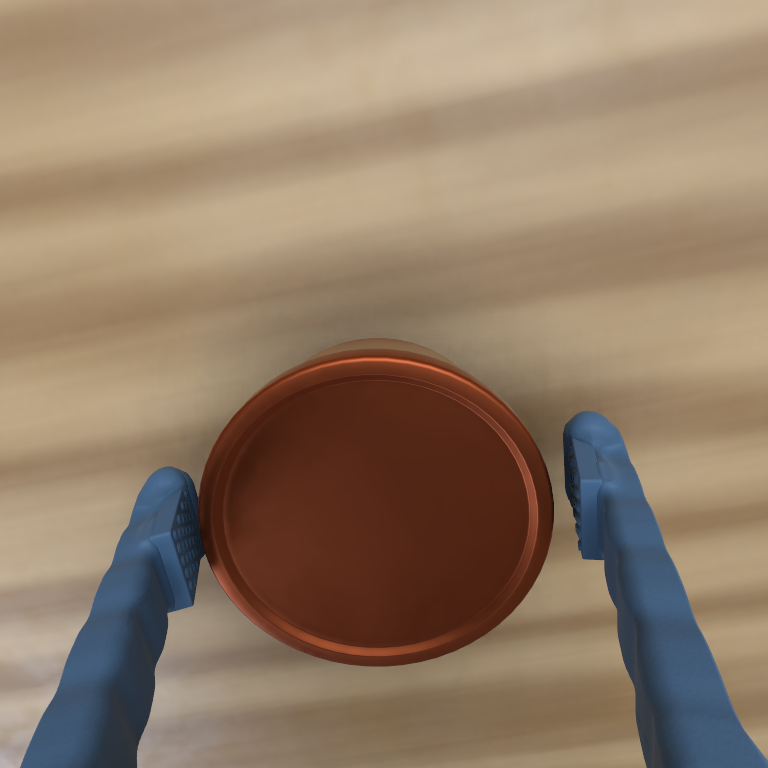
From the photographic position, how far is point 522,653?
0.737 ft

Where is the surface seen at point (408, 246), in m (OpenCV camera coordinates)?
(0.008, -0.048, 0.172)

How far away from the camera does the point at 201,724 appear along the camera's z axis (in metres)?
0.239

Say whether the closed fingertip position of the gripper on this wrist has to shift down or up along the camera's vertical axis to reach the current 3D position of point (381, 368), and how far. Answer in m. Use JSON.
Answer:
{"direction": "up", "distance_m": 0.037}

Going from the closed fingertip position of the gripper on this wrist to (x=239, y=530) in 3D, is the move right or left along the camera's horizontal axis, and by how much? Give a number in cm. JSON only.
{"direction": "left", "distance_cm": 4.1}

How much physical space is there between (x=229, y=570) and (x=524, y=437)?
3.78 inches

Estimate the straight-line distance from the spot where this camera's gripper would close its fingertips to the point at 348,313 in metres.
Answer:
0.060

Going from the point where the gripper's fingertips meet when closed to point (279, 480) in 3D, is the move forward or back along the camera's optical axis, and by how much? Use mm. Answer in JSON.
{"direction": "back", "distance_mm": 31}

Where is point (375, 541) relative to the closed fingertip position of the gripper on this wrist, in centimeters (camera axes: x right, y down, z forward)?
(-0.1, 1.4, -2.5)

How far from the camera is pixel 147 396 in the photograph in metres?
0.189

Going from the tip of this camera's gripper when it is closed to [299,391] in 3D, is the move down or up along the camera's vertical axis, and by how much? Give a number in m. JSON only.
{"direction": "up", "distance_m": 0.031}

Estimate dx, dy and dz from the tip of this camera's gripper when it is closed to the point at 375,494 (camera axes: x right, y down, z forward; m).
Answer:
(-0.001, -0.001, -0.030)

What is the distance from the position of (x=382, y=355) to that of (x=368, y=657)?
0.100 metres

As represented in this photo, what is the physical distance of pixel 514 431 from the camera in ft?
0.444

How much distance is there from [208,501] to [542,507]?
0.315 ft

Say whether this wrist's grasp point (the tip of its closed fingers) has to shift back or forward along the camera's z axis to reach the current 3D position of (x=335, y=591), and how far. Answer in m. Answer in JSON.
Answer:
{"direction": "back", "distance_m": 0.020}

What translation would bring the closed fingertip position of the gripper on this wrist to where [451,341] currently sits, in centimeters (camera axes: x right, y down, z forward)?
(2.6, -4.9, 0.8)

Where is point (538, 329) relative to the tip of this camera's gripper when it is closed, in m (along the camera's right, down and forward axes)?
(0.058, -0.053, 0.006)

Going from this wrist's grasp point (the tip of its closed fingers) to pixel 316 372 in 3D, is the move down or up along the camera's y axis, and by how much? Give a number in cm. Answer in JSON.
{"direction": "up", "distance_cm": 3.6}

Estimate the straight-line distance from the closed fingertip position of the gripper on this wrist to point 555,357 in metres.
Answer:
0.078
